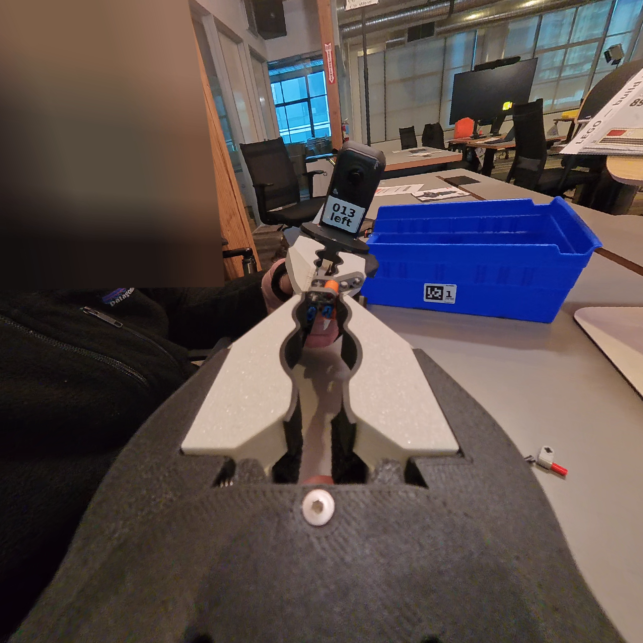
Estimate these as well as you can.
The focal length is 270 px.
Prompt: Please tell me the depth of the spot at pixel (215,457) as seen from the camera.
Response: 6.2 centimetres

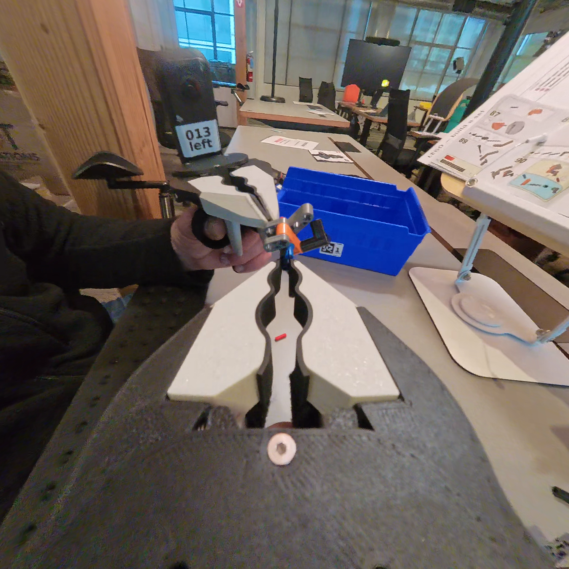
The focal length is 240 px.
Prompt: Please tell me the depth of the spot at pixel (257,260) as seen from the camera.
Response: 26.2 centimetres

